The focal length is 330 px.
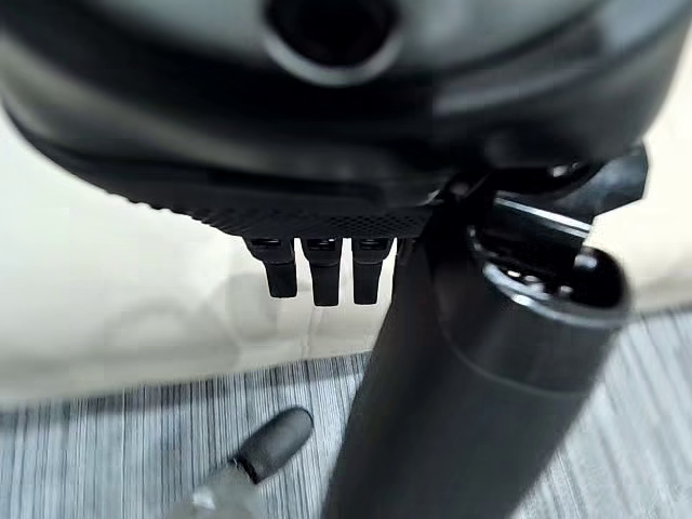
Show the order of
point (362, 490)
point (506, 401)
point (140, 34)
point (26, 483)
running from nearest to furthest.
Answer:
point (140, 34) < point (506, 401) < point (362, 490) < point (26, 483)

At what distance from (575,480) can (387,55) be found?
0.853 meters

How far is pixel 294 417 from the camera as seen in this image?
0.543 metres

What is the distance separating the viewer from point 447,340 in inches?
2.59

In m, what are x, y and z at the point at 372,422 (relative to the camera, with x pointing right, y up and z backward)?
(0.003, -0.039, -0.086)

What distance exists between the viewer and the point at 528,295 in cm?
5.7

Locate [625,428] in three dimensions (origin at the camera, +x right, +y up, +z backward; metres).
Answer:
(0.571, -0.339, -0.707)

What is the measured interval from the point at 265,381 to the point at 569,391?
61.5cm

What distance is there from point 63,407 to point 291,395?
37.0cm

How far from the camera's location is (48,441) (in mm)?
524

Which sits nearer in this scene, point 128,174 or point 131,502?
point 128,174

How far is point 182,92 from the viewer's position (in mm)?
50

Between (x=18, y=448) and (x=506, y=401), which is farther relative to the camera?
(x=18, y=448)

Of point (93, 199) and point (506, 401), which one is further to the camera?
point (93, 199)

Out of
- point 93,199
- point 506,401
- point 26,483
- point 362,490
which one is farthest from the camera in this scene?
point 26,483

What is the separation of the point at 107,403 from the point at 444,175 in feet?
2.312

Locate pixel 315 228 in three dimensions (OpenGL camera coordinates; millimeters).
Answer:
(-12, 11, -84)

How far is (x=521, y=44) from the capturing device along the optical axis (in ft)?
0.148

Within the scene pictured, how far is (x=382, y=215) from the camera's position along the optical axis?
75 millimetres

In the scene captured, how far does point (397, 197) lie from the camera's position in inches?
2.57

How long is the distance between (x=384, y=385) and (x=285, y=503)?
616 mm

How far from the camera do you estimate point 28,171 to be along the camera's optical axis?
19.3cm

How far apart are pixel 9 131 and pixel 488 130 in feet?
0.828
